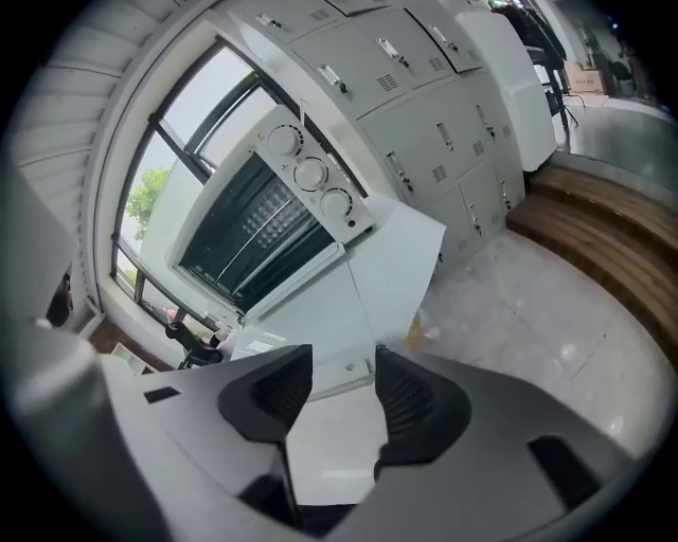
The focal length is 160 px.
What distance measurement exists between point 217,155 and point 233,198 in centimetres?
152.6

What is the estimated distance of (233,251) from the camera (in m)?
0.31

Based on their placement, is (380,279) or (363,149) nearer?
(380,279)

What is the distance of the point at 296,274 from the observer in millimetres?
332

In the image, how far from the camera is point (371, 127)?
49.0 centimetres

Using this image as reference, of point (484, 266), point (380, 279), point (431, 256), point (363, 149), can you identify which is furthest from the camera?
point (484, 266)

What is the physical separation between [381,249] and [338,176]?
0.14 metres

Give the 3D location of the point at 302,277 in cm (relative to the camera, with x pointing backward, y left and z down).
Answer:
(-31.5, 8.0, 1.7)

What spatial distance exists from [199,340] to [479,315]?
108.09 inches

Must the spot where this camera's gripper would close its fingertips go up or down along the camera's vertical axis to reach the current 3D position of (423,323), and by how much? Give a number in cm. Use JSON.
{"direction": "down", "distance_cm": 25.0}

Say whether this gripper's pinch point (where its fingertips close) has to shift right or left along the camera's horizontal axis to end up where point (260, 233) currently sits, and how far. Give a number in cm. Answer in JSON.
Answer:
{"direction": "left", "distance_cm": 15.7}

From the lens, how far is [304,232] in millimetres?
311

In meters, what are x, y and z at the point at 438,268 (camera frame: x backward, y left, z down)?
(-0.869, -0.569, -0.006)

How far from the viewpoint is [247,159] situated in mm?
204

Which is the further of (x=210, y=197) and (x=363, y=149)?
(x=363, y=149)

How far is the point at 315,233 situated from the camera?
314 millimetres

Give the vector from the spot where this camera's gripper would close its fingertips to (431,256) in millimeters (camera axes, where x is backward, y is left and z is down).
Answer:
(-79, -119, -69)

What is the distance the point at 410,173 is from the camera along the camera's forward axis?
0.59m

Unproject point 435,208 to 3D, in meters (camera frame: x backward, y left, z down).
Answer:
(-0.683, -0.453, -0.297)

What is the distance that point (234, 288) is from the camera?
37.5cm

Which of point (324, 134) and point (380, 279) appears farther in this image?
point (324, 134)

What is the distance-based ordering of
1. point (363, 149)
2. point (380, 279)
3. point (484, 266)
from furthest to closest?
point (484, 266) > point (363, 149) > point (380, 279)

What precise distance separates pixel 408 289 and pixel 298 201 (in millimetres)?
230

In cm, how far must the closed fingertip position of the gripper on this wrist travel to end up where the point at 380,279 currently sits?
12.7

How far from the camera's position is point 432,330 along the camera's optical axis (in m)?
0.76

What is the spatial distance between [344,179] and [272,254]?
0.694 feet

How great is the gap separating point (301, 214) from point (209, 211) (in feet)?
0.58
